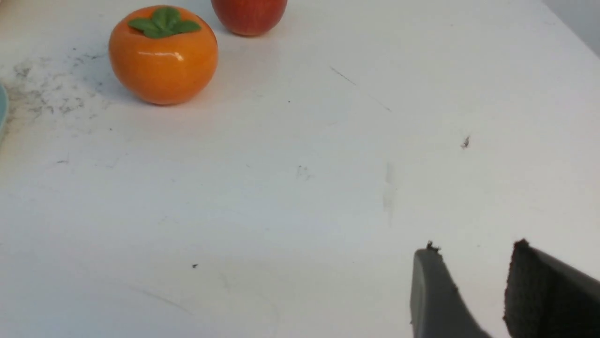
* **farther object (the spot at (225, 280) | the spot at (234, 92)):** the spot at (234, 92)
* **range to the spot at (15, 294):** 21.4 cm
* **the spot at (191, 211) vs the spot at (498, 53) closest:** the spot at (191, 211)
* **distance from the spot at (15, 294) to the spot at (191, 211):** 9.9 cm
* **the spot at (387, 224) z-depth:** 28.5 cm
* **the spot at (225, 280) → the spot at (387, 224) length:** 11.3 cm
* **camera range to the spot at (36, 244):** 23.7 cm
